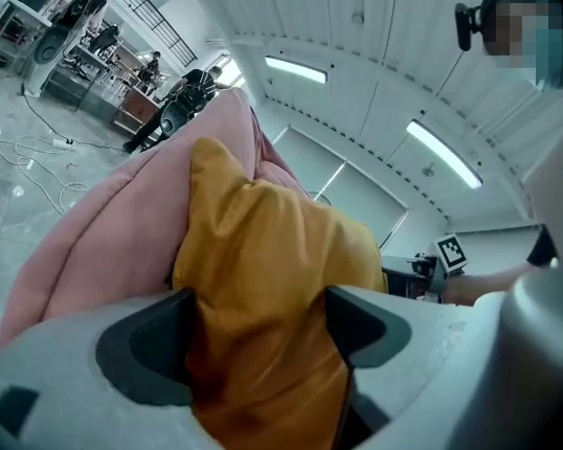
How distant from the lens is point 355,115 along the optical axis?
2410mm

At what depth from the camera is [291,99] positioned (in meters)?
3.191

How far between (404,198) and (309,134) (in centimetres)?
263.7

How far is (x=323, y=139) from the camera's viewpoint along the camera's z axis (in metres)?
3.430

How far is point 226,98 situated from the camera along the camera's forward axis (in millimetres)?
148

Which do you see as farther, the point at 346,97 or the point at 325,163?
the point at 325,163

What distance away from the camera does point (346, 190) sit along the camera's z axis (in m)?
3.414

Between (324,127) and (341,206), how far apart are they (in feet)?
6.461

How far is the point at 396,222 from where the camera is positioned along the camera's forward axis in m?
3.133

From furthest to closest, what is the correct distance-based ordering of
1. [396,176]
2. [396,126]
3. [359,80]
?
1. [396,176]
2. [396,126]
3. [359,80]

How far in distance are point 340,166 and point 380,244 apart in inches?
76.35

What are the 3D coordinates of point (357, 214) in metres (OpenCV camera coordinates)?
(1.671, -0.223, 3.339)

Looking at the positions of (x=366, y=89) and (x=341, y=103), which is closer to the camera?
(x=366, y=89)

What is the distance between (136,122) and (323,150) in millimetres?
3999

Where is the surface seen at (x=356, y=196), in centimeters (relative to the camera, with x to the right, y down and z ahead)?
(168.0, -62.1, 336.3)

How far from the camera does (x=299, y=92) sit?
2772 millimetres

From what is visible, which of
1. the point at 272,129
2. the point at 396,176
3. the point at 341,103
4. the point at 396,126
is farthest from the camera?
the point at 272,129

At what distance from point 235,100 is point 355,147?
3892 millimetres

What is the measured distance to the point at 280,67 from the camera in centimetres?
189.2

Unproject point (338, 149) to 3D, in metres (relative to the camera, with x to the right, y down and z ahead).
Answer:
(1.353, -1.731, 3.349)

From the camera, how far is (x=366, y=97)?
6.163 feet

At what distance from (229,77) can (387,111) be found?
18.771 feet

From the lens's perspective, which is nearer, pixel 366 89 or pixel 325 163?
pixel 366 89
